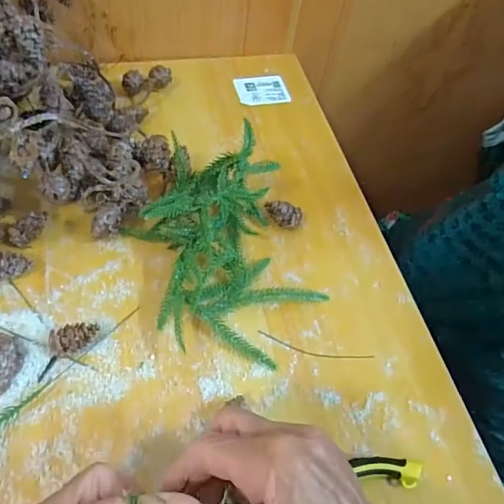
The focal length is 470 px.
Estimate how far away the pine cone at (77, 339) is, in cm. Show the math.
Opposite edges: (48, 340), (99, 333)
True span ≈ 3.8 cm
Apparent span = sqrt((99 - 48)^2 + (340 - 333)^2) = 51 px
Depth = focal length * true span / apparent span = 470 * 3.8 / 51 = 35.0 cm
